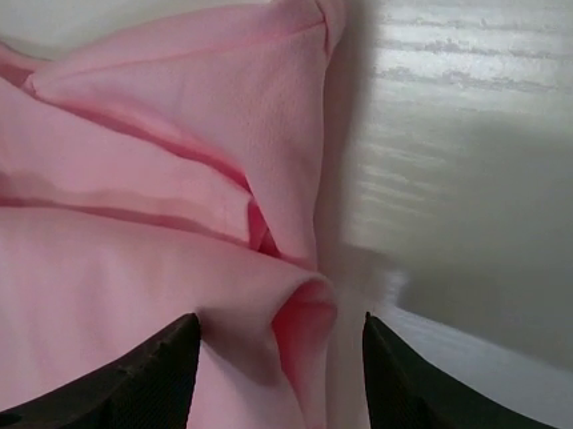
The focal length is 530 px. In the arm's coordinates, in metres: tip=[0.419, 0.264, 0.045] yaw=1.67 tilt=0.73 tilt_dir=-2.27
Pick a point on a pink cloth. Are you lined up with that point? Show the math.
Pink cloth: pixel (120, 187)
Going straight down, the gripper lands at: (279, 327)
Offset right in the picture ≈ -0.071 m
Offset up in the picture ≈ 0.030 m
Picture right, in the arm's axes = (cos(yaw), sin(yaw)) = (cos(1.67), sin(1.67)) = (-0.099, 0.995)
Picture up, in the arm's axes = (-sin(yaw), cos(yaw)) = (-0.995, -0.099)
Move = offset right × picture right + offset up × picture up = -0.071 × (-0.099, 0.995) + 0.030 × (-0.995, -0.099) = (-0.023, -0.074) m
Target = tip + move = (0.419, 0.264) + (-0.023, -0.074) = (0.396, 0.190) m
Distance to move = √((-0.023)² + (-0.074)²) = 0.077 m
Lined up (within 0.02 m)? 0.077 ≥ 0.02, so no
